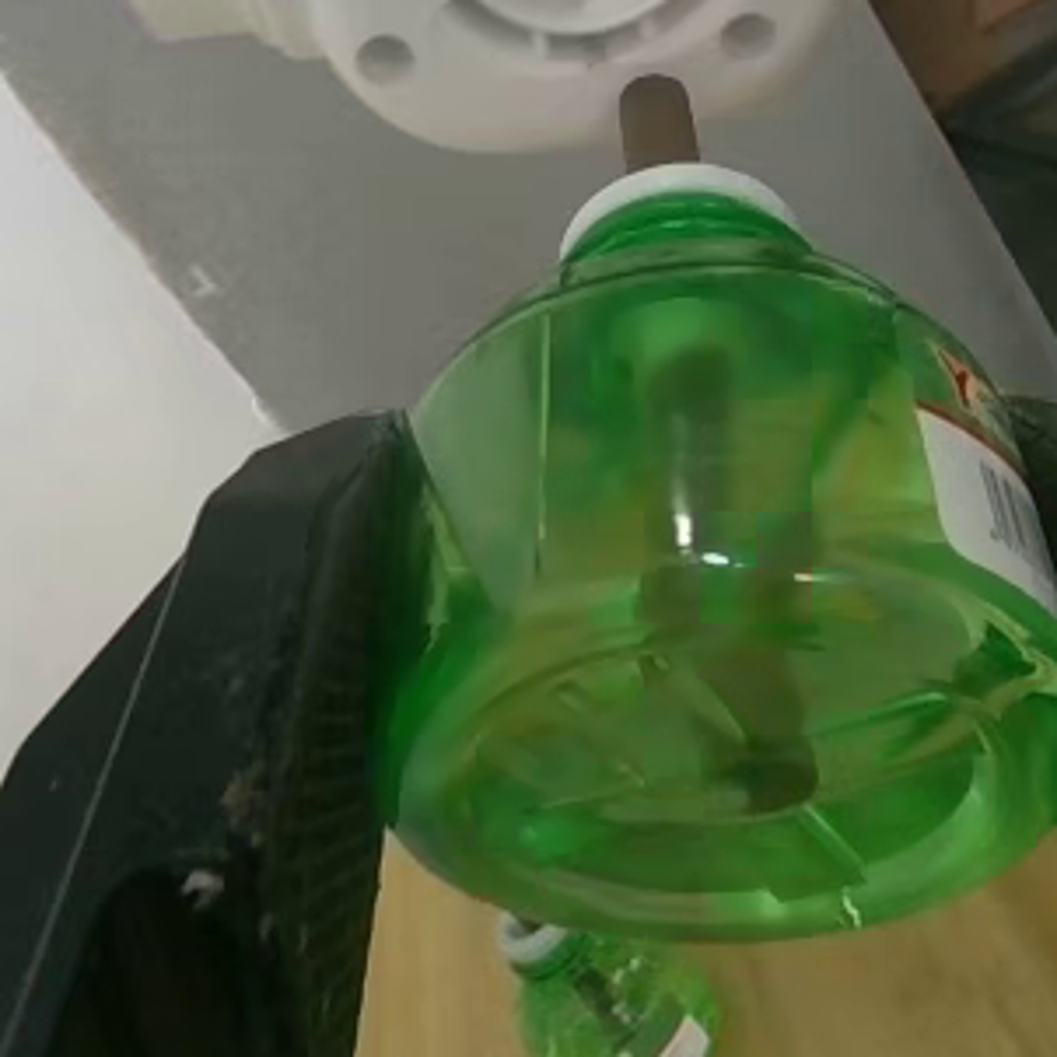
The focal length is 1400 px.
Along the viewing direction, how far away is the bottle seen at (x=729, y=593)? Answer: 72 millimetres
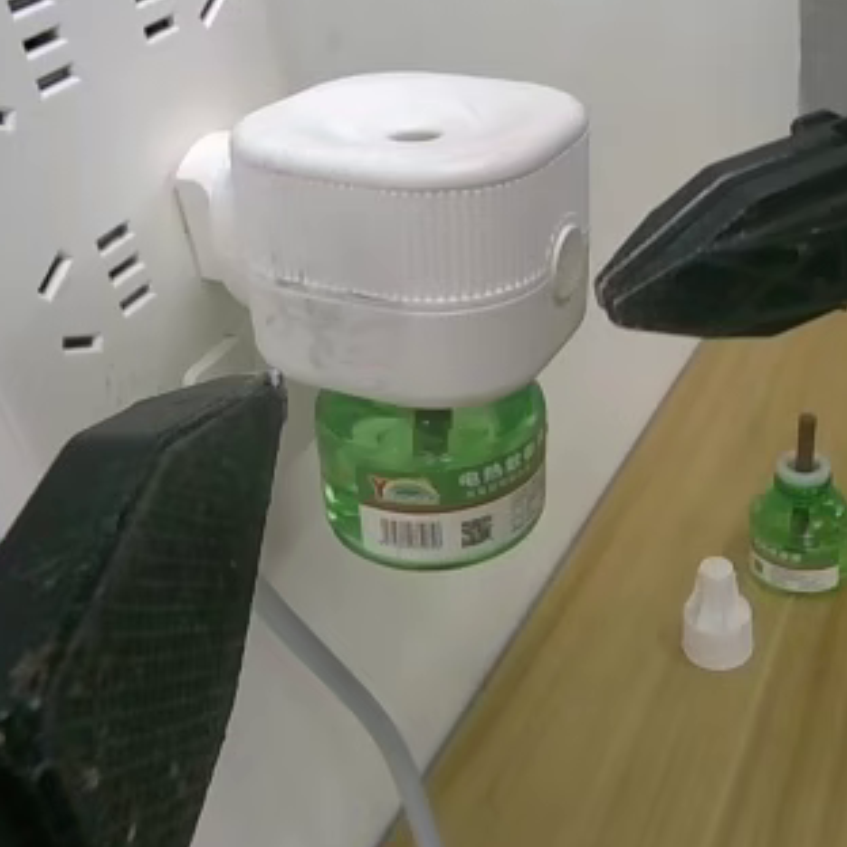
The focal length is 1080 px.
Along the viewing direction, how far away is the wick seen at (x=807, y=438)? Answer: 412 millimetres
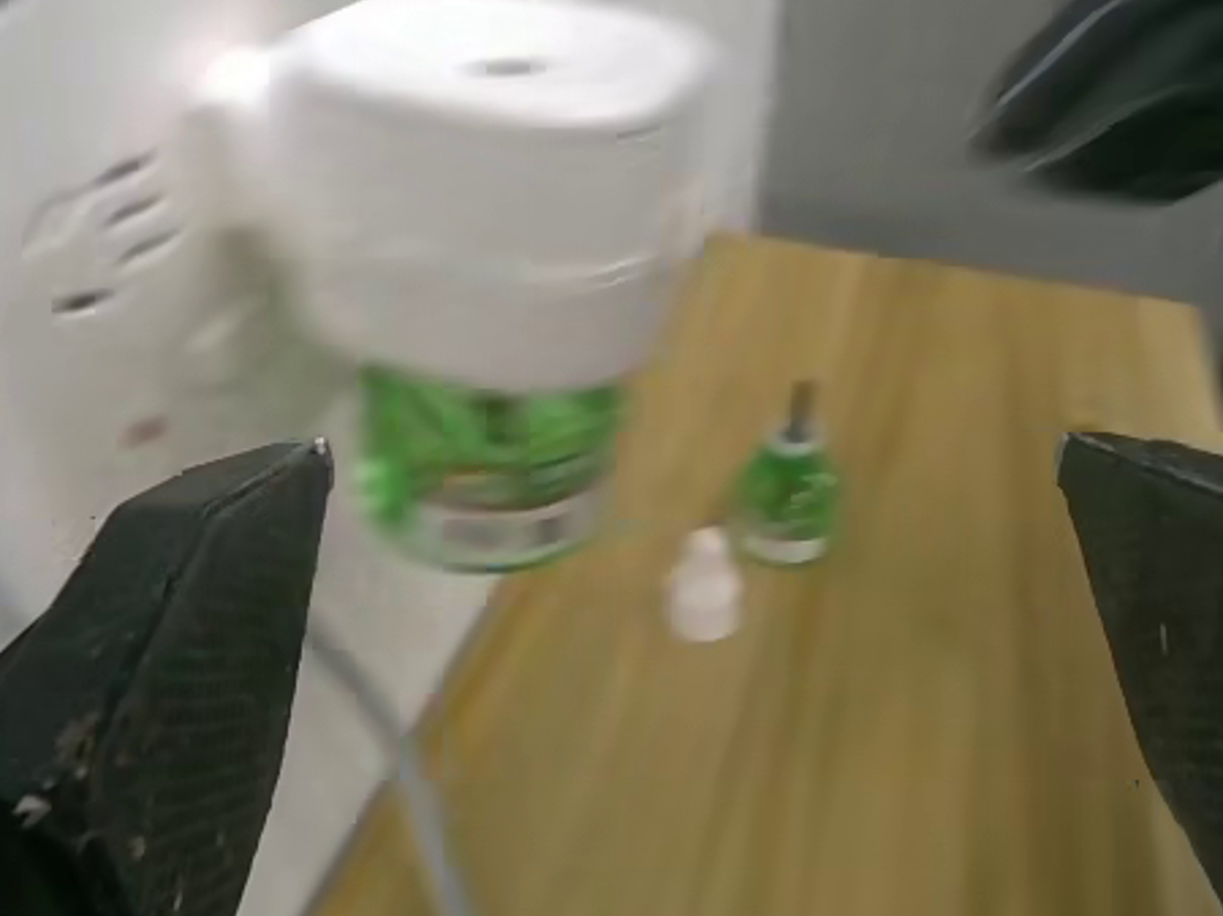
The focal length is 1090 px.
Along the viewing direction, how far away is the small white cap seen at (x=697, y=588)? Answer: 382 millimetres
